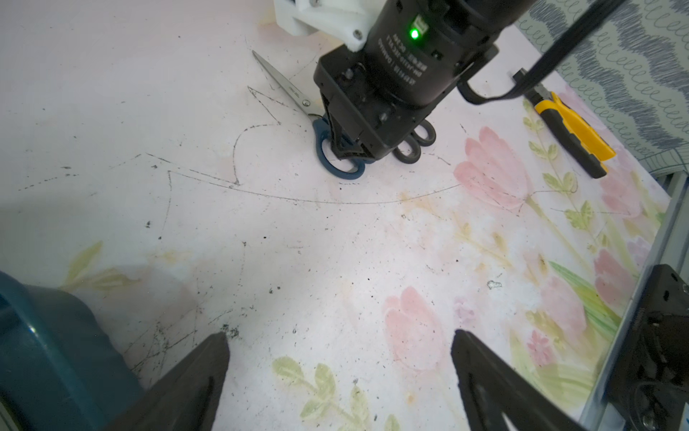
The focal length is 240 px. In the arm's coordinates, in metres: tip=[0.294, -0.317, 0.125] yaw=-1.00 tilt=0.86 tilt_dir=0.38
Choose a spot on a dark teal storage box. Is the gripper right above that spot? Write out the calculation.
Dark teal storage box: at (68, 382)
Where the gripper would land: (310, 328)
Offset right in the image ≈ -0.113 m
Offset up in the image ≈ -0.015 m
Image right, in the arm's axes = (cos(yaw), sin(yaw)) = (cos(-1.00), sin(-1.00)) = (0.540, -0.841)
Image up, in the arm's axes = (-sin(yaw), cos(yaw)) = (0.841, 0.540)
Move = offset right * image right + offset up * image up = -0.113 * (0.540, -0.841) + (-0.015) * (0.841, 0.540) = (-0.074, 0.087) m
Target = tip + move = (0.294, -0.317) + (-0.074, 0.087) = (0.220, -0.230) m
Length of the move = sqrt((-0.074)^2 + 0.087^2) = 0.114 m
Lined up (within 0.02 m)? 0.114 >= 0.02, so no
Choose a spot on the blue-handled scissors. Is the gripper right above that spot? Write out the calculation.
Blue-handled scissors: at (312, 110)
Where the gripper would land: (310, 328)
Offset right in the image ≈ -0.008 m
Offset up in the image ≈ 0.194 m
Image right, in the arm's axes = (cos(yaw), sin(yaw)) = (cos(-1.00), sin(-1.00)) = (0.540, -0.841)
Image up, in the arm's axes = (-sin(yaw), cos(yaw)) = (0.841, 0.540)
Move = offset right * image right + offset up * image up = -0.008 * (0.540, -0.841) + 0.194 * (0.841, 0.540) = (0.159, 0.111) m
Target = tip + move = (0.294, -0.317) + (0.159, 0.111) = (0.453, -0.206) m
Length of the move = sqrt(0.159^2 + 0.111^2) = 0.194 m
Lined up (within 0.02 m)? 0.194 >= 0.02, so no
